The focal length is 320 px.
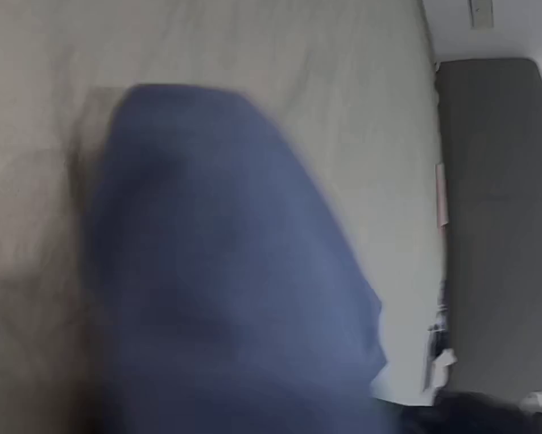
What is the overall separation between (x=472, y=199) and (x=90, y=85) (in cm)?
120.8

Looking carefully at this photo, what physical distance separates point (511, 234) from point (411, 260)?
73.1 centimetres

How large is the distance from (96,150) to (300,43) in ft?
0.432

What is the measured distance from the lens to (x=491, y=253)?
0.907m

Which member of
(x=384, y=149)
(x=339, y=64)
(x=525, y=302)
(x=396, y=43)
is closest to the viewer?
(x=339, y=64)

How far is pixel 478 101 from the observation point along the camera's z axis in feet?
3.650

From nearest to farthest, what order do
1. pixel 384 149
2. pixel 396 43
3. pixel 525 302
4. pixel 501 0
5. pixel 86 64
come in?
pixel 86 64 → pixel 384 149 → pixel 396 43 → pixel 525 302 → pixel 501 0

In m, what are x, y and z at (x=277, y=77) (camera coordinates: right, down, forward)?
(0.002, -0.065, 0.142)

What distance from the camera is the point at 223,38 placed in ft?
0.359

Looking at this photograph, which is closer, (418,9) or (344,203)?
(344,203)

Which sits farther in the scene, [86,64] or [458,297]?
[458,297]

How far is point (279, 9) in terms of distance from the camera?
14.3cm

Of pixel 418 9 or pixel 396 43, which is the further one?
pixel 418 9

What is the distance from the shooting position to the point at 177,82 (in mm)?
93

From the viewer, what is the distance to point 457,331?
88.4 cm

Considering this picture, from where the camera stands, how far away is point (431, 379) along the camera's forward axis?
0.744 m

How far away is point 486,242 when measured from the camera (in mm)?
930

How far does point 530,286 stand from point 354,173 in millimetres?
990

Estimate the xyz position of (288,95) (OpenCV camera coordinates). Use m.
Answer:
(0.007, -0.059, 0.151)

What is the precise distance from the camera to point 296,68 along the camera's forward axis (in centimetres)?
15.8

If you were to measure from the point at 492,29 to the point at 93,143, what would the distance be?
1.606m

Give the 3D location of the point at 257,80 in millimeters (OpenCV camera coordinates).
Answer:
(-7, -57, 128)
